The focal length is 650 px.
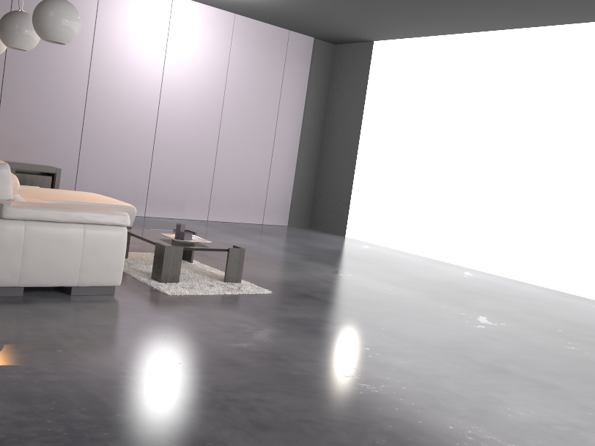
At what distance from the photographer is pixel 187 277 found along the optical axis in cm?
494

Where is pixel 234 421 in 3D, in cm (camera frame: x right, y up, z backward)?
(-23, -74, -245)

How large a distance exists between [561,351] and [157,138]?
5.98 meters

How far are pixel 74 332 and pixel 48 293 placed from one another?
2.63 ft

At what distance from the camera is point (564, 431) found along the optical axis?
2869 mm

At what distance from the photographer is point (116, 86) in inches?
324

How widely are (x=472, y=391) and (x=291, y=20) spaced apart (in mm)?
6967

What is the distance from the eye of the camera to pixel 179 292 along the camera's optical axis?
14.4ft

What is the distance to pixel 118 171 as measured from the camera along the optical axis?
842cm

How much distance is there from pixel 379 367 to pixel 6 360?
180cm

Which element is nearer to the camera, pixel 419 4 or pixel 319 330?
pixel 319 330

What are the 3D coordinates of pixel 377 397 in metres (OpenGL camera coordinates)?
(0.36, -0.78, -2.95)

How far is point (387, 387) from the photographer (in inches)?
122

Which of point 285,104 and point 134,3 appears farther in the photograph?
point 285,104

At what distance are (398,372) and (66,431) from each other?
5.82ft

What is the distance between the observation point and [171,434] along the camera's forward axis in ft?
7.39

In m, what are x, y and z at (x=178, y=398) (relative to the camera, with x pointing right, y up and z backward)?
(-0.47, -0.69, -2.59)

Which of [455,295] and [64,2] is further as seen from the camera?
[455,295]

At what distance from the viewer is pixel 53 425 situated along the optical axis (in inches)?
86.1

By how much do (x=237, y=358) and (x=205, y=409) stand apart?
0.69m

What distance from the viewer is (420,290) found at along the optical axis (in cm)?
602

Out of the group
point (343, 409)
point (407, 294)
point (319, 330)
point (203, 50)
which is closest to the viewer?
point (343, 409)

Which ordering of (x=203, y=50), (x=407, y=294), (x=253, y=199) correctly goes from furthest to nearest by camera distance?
(x=253, y=199) → (x=203, y=50) → (x=407, y=294)
